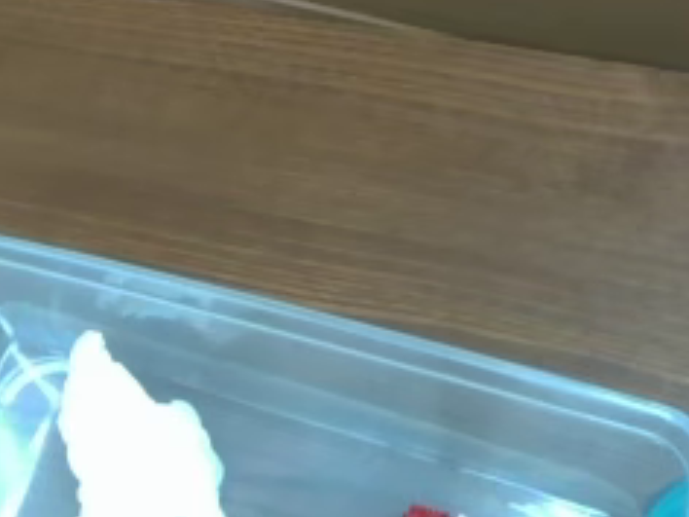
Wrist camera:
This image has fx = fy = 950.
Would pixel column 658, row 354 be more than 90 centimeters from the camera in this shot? no
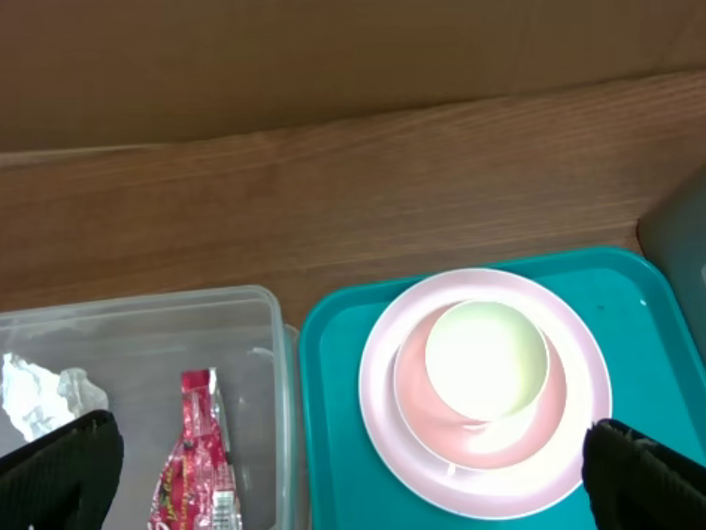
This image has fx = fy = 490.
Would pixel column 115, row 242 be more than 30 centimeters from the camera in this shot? yes
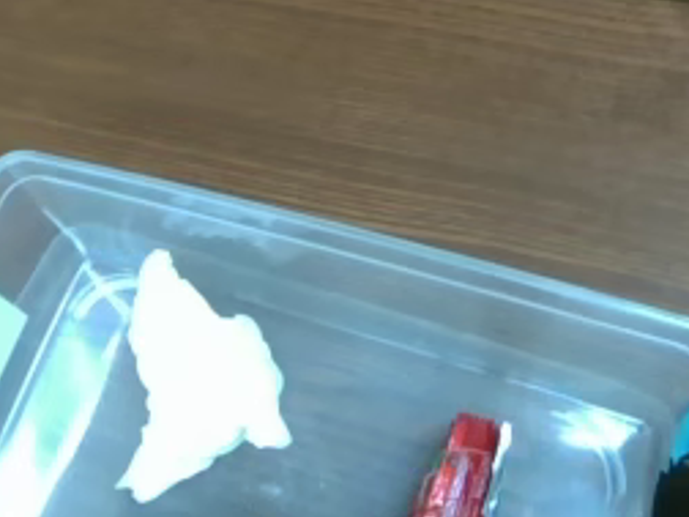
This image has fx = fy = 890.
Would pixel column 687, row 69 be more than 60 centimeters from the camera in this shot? no
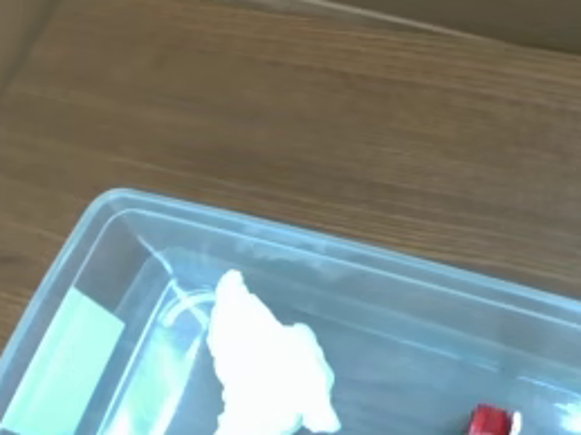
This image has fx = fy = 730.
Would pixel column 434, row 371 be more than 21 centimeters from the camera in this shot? yes
